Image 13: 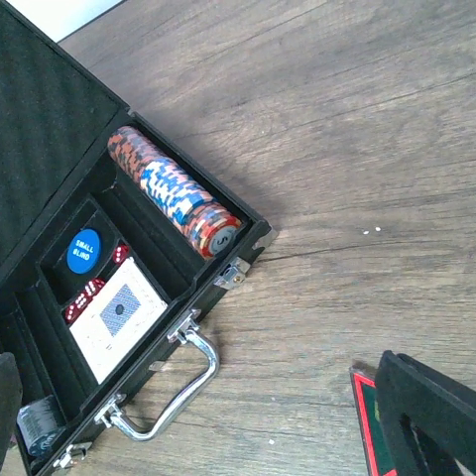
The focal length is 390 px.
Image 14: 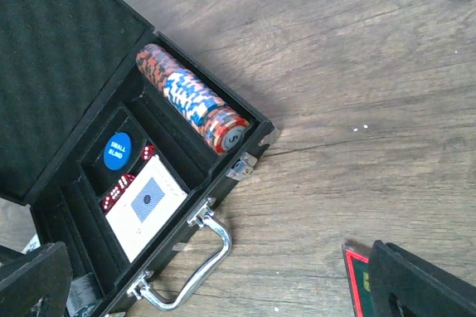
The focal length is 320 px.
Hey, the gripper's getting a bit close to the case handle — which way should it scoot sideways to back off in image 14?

right

